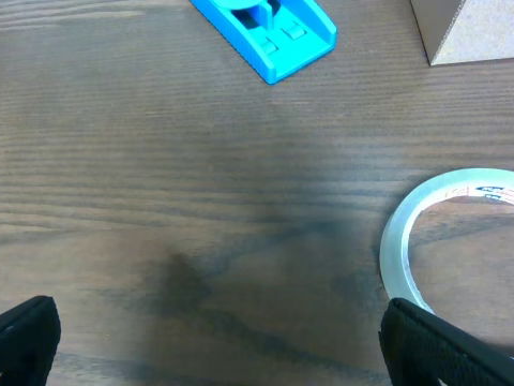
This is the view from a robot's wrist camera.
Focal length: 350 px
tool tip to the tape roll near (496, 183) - 155 millimeters.
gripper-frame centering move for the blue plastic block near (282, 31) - 43 millimeters to the right / 67 millimeters up.
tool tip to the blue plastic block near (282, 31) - 197 millimeters.
